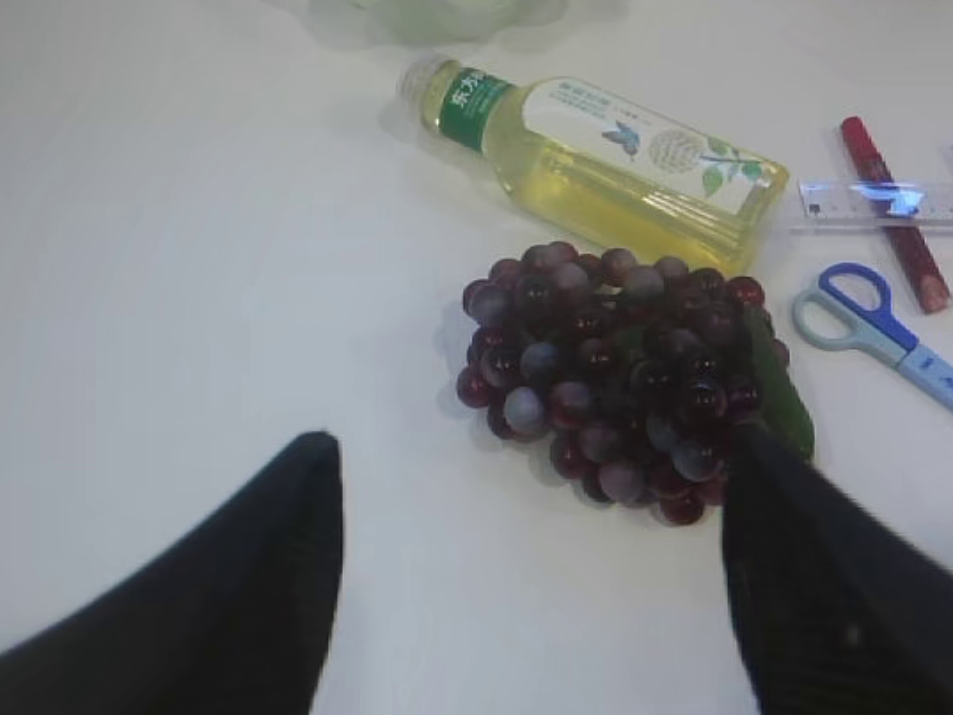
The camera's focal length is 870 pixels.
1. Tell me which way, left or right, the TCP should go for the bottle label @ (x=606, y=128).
Right
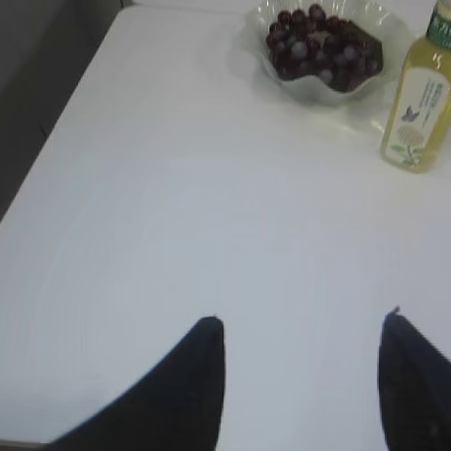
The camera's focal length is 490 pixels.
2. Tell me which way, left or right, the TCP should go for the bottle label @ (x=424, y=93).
Right
